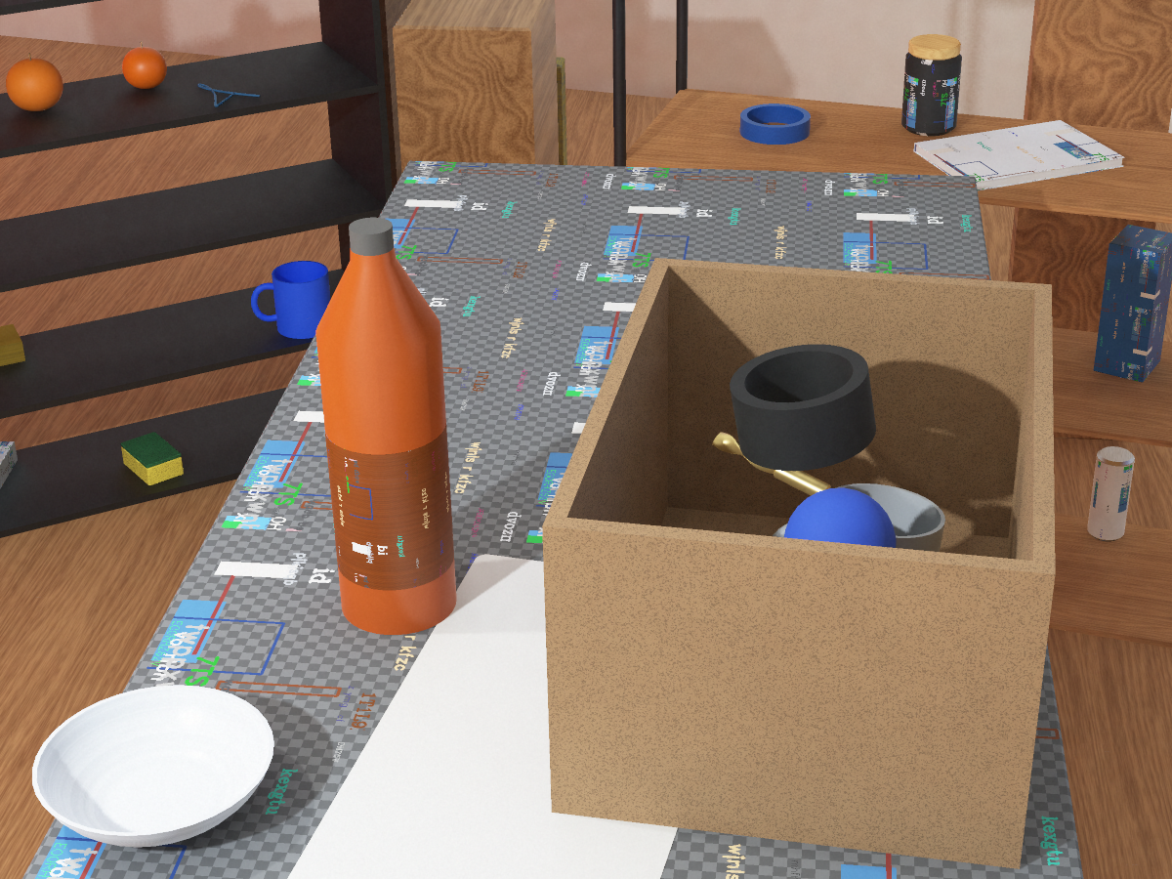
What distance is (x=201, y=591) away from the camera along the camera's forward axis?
1505 millimetres

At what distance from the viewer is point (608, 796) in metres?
1.253

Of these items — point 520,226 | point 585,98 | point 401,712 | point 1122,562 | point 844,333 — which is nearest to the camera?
point 401,712

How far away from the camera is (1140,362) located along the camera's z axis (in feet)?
8.547

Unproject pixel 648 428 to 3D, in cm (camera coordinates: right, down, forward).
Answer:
(4.7, -0.8, 145.7)

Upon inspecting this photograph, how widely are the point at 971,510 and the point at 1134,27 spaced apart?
4.863 feet

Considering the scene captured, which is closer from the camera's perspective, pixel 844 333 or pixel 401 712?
pixel 401 712

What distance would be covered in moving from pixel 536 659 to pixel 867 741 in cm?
31.0

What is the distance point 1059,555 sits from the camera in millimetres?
2806

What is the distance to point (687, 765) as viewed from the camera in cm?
122.8

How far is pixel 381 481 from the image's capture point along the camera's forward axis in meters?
1.384

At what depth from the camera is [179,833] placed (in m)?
1.208

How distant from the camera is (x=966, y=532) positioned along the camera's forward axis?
155.2 centimetres

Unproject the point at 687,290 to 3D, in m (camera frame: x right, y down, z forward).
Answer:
(0.078, -0.115, 1.498)

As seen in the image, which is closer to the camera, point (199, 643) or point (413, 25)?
point (199, 643)

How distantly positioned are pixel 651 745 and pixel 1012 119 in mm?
1638

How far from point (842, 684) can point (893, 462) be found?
1.289 ft
